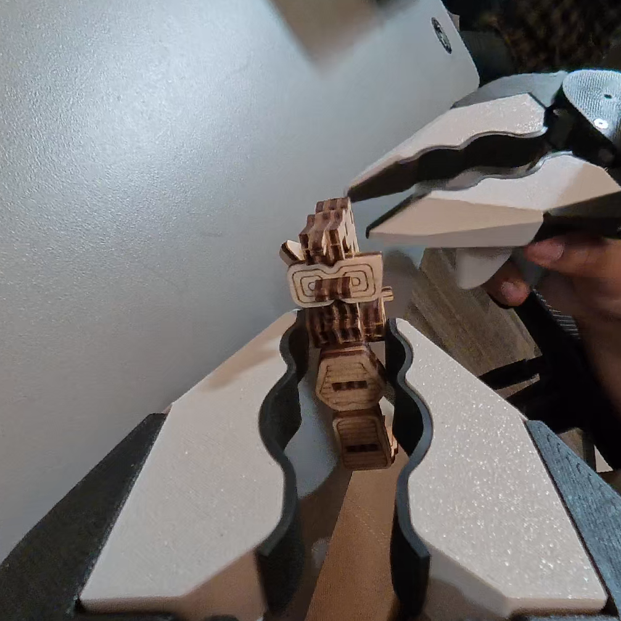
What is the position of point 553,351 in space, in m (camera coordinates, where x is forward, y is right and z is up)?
(0.358, 0.185, -0.034)

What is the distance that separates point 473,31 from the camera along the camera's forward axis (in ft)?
6.14

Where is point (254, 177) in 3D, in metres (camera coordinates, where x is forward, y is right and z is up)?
(0.196, -0.019, 0.047)

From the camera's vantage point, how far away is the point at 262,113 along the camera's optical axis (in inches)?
8.53

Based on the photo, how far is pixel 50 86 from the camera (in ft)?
0.48

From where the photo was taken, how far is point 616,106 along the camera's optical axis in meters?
0.22

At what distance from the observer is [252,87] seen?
218 millimetres

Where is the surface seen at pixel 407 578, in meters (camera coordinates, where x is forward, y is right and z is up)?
(0.070, 0.015, -0.041)

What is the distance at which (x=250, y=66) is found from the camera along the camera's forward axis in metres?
0.22

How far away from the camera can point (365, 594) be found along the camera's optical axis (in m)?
0.15

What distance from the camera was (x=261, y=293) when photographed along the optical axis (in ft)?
0.57

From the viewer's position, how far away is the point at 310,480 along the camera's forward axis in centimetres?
15.5
